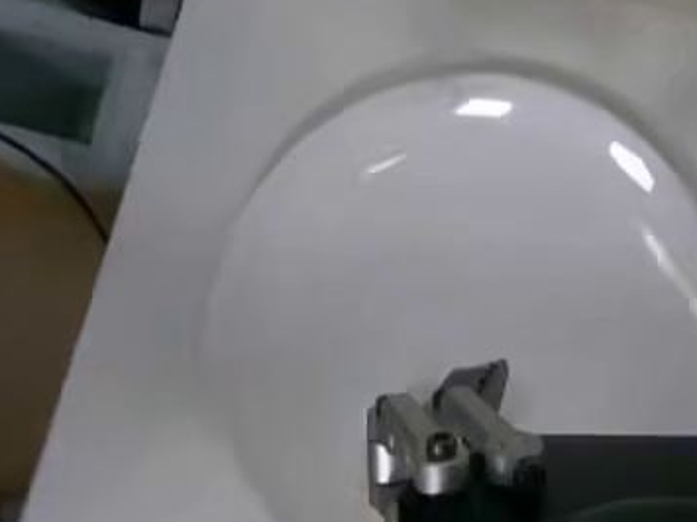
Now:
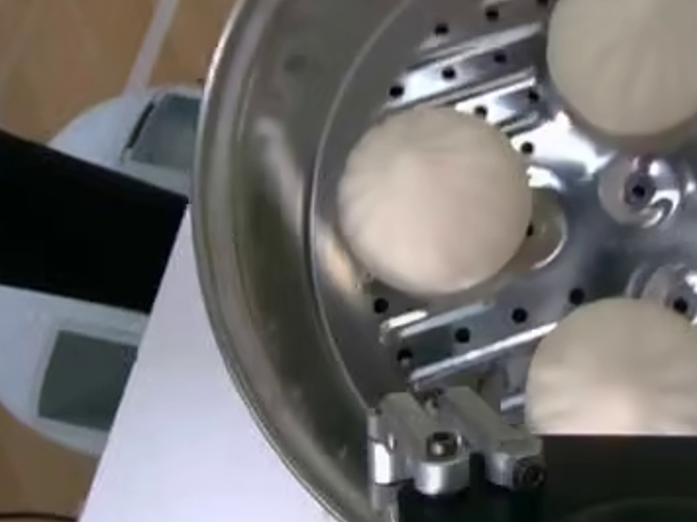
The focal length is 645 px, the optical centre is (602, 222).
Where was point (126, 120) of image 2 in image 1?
out of view
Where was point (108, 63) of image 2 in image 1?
out of view
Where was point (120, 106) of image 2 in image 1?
out of view
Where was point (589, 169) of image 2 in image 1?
out of view
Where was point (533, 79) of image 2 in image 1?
out of view
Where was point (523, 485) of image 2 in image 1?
on the gripper
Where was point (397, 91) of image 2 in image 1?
out of view
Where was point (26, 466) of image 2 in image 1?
out of view
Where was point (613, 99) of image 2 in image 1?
out of view
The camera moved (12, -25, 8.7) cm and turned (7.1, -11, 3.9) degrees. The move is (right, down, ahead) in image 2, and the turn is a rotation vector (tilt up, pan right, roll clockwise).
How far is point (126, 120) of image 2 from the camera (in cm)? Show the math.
In image 1: out of view, so can't triangulate
Depth by eye ≈ 99.7 cm
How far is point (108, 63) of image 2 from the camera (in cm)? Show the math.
In image 1: out of view, so can't triangulate
Depth by eye ≈ 128.7 cm
